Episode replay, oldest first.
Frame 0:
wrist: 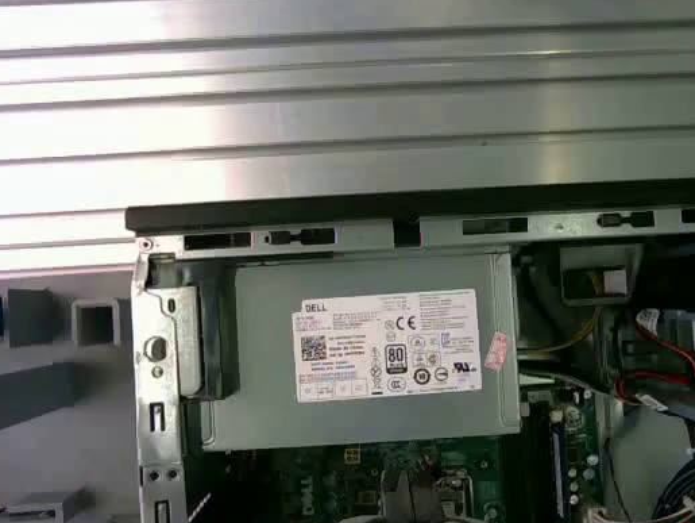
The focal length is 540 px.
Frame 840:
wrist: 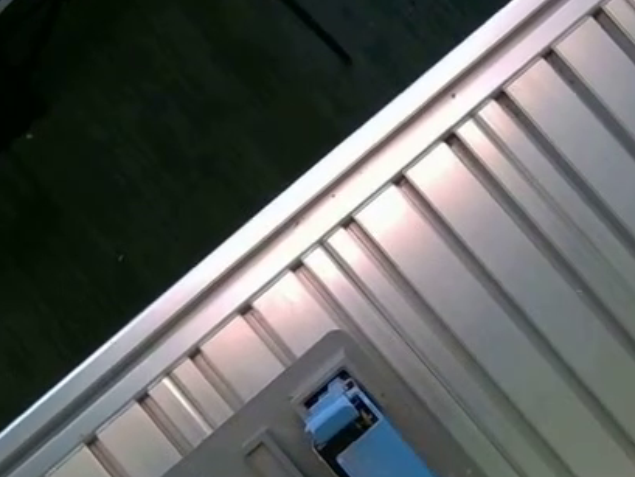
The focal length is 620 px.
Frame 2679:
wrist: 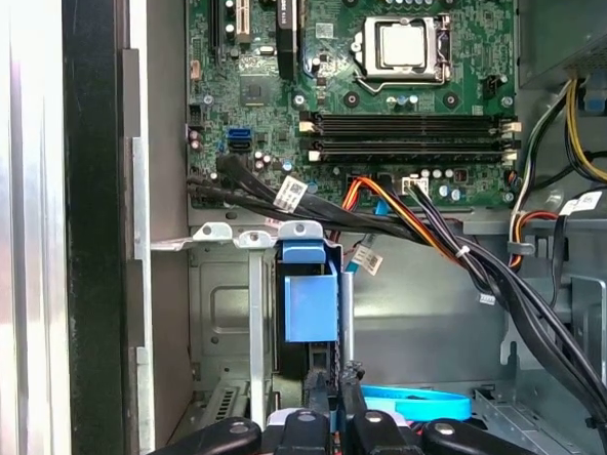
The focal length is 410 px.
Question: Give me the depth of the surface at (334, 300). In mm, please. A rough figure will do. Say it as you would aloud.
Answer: one hundred fifty-nine millimetres

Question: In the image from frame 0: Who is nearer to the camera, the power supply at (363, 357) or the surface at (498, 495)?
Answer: the power supply at (363, 357)

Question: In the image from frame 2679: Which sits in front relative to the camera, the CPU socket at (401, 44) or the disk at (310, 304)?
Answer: the disk

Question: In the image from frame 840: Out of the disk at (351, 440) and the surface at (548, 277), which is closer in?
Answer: the disk at (351, 440)

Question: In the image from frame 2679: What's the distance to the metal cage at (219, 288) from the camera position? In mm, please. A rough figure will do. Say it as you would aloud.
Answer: three hundred eleven millimetres

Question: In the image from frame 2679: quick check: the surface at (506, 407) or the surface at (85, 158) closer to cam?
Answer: the surface at (85, 158)

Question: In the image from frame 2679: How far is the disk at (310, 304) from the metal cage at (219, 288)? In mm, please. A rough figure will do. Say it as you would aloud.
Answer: one hundred sixty-eight millimetres

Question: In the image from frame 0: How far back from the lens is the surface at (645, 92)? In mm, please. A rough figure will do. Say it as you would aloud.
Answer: three hundred eighty-four millimetres

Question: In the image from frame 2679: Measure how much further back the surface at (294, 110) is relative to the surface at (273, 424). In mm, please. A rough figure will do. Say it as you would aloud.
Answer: one hundred eighty-one millimetres

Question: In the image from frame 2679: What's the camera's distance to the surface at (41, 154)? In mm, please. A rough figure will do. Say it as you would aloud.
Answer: three hundred ten millimetres

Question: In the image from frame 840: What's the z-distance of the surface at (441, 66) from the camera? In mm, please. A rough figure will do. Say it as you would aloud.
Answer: three hundred seventy-nine millimetres

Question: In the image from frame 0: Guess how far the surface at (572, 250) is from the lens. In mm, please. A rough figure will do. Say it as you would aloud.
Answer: two hundred twenty-three millimetres

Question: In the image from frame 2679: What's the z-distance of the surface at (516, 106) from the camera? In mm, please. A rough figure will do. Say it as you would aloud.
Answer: three hundred fifteen millimetres

